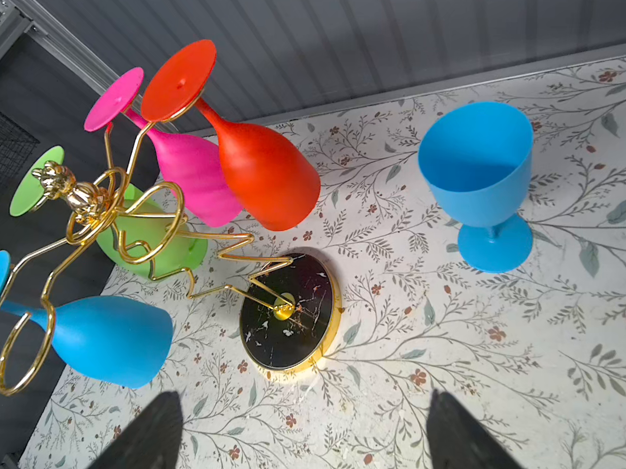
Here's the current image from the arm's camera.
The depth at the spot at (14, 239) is 66.4 centimeters.
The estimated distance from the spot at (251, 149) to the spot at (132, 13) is 51.3 centimeters.
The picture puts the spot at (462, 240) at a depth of 40.9 centimeters.
